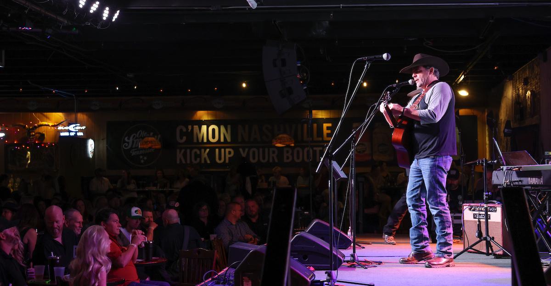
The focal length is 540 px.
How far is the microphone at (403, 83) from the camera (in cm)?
425.4
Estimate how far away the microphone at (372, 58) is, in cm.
435.7
